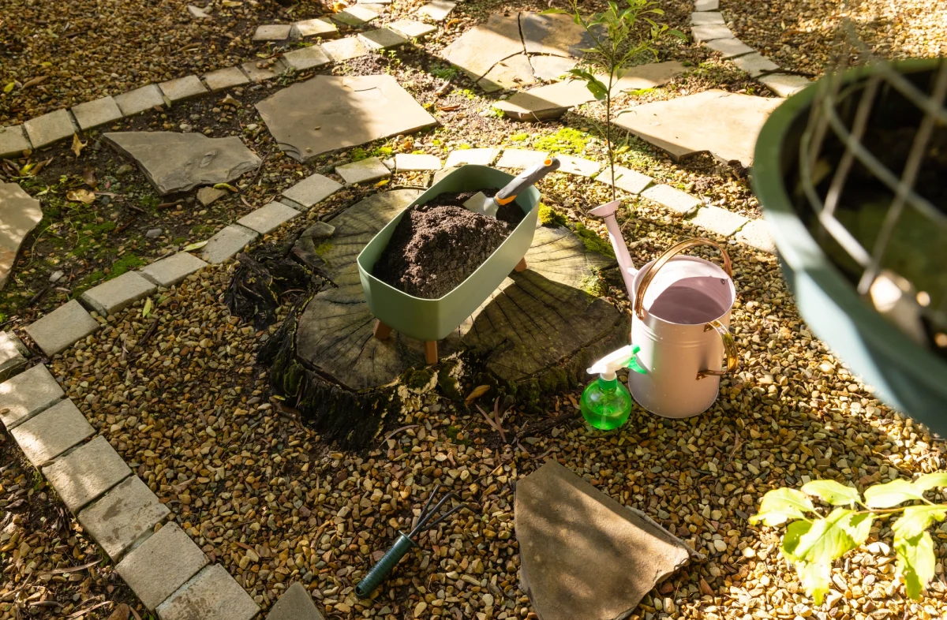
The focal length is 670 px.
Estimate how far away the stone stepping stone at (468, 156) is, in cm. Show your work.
Edge pixels: (446, 159), (497, 155)
True size ≈ 26.6 cm
Size in pixels = √((497 − 446)² + (159 − 155)²) = 51 px
Distance = focal length × true size / size in pixels = 670 × 26.6 / 51 = 349.5 cm
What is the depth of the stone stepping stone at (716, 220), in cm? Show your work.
Edge pixels: (696, 212), (740, 228)
True size ≈ 21.3 cm
Size in pixels = √((740 − 696)² + (228 − 212)²) = 47 px
Distance = focal length × true size / size in pixels = 670 × 21.3 / 47 = 303.6 cm
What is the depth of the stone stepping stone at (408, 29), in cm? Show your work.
Edge pixels: (388, 23), (434, 31)
True size ≈ 32.0 cm
Size in pixels = √((434 − 388)² + (31 − 23)²) = 47 px
Distance = focal length × true size / size in pixels = 670 × 32.0 / 47 = 456.2 cm
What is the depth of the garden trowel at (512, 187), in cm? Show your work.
Edge pixels: (478, 213), (552, 157)
True size ≈ 33.4 cm
Size in pixels = √((552 − 478)² + (213 − 157)²) = 93 px
Distance = focal length × true size / size in pixels = 670 × 33.4 / 93 = 240.6 cm
